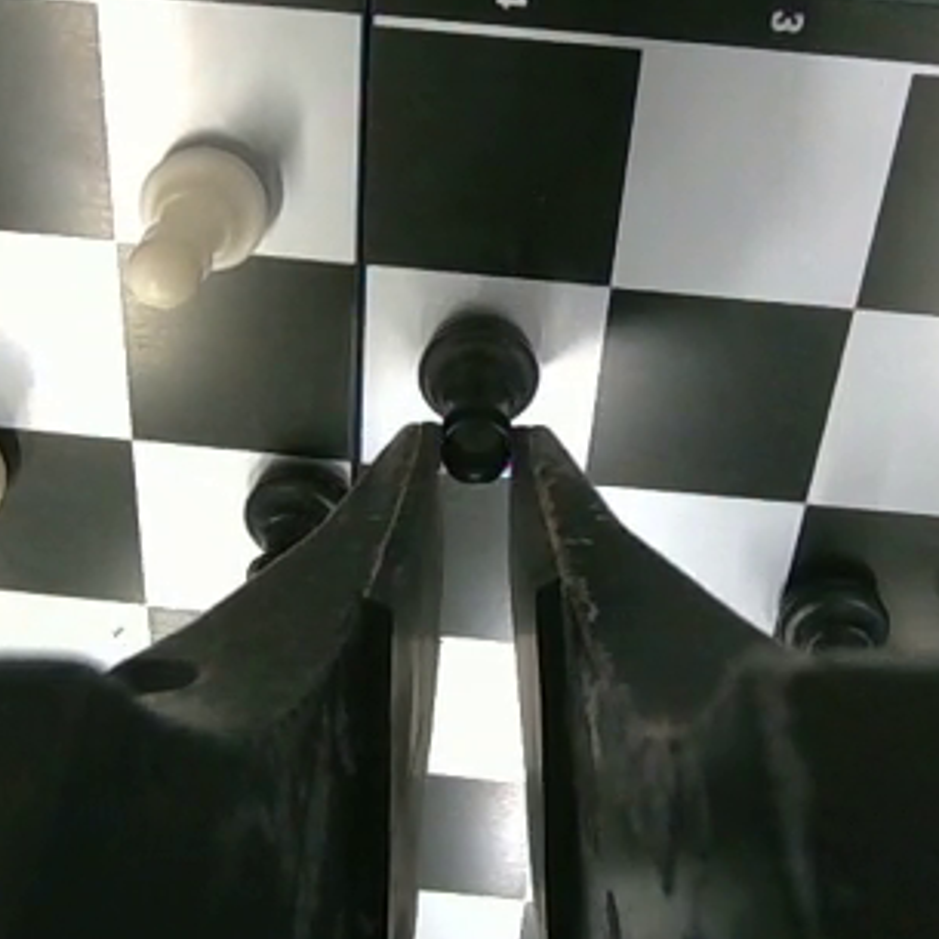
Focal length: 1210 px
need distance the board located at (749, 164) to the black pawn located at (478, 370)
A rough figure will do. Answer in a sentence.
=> The 3D distance between the board and the black pawn comes to 0.04 meters.
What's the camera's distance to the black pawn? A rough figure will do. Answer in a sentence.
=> The picture puts the black pawn at a depth of 0.16 meters.
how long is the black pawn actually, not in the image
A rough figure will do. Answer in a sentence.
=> At its longest, the black pawn measures roughly 0.02 meters.
